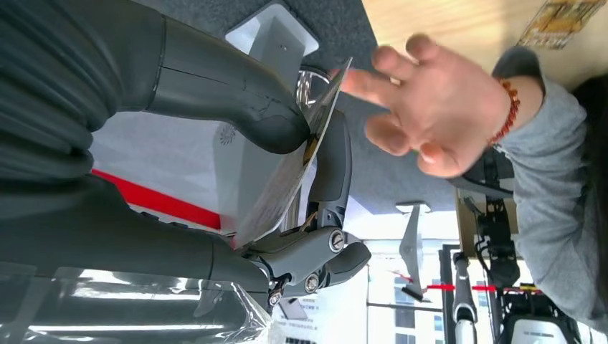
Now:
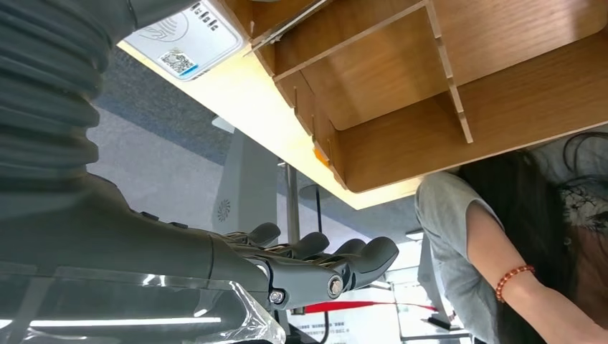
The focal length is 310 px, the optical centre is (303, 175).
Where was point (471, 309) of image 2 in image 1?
[560, 266]
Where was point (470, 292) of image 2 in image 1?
[565, 246]
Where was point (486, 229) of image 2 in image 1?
out of view
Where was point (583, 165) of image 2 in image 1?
out of view
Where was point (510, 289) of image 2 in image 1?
out of view
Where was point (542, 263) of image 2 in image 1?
out of view
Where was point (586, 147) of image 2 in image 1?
out of view
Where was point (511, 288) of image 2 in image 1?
out of view
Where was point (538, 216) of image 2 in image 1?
out of view
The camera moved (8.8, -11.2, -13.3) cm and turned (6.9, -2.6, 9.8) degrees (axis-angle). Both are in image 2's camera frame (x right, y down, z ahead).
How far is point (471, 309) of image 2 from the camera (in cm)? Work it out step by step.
Match in image 1: (560, 266)
Lens distortion: small
Without the rotation = (560, 266) rotated by (-6.9, 2.6, -9.8) degrees = (611, 262)
Parallax in x = 611 - 471 = 140 px
Pixels from centre = 611 - 303 = 308 px
Depth = (focal length * move right - pixels from centre * move ahead) / parallax = (310 * 8.8 - 308 * (-13.3)) / 140 = (2728 - (-4096.4)) / 140 = 6824.4 / 140 = 48.7 cm
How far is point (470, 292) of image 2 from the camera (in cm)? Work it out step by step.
Match in image 1: (565, 246)
Lens distortion: small
Without the rotation = (565, 246) rotated by (-6.9, 2.6, -9.8) degrees = (610, 239)
Parallax in x = 610 - 470 = 140 px
Pixels from centre = 610 - 303 = 307 px
Depth = (focal length * move right - pixels from centre * move ahead) / parallax = (310 * 8.8 - 307 * (-13.3)) / 140 = (2728 - (-4083.1)) / 140 = 6811.1 / 140 = 48.7 cm
